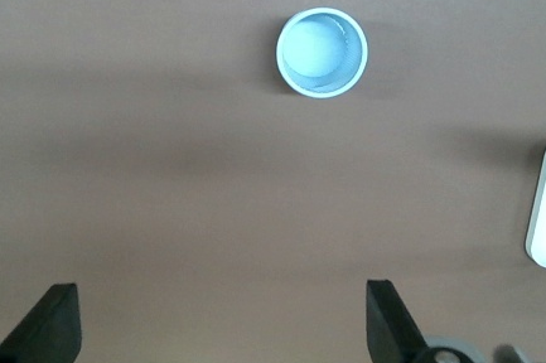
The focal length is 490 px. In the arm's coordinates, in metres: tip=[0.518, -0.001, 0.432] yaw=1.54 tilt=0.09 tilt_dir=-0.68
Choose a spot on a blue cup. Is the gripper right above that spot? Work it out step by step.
Blue cup: at (322, 53)
Where the gripper would land: (261, 93)
Error right in the image ≈ 0.073 m
Error up in the image ≈ 0.047 m
Image right, in the arm's axes = (cos(yaw), sin(yaw)) = (cos(1.54), sin(1.54)) = (0.031, 1.000)
Image up, in the arm's axes = (-sin(yaw), cos(yaw)) = (-1.000, 0.031)
Move = error right × image right + error up × image up = 0.073 × (0.031, 1.000) + 0.047 × (-1.000, 0.031) = (-0.045, 0.074) m
New position = tip + move = (0.518, -0.001) + (-0.045, 0.074) = (0.473, 0.073) m
Distance to move = √((-0.045)² + 0.074²) = 0.087 m
Lined up (within 0.02 m)? 0.087 ≥ 0.02, so no
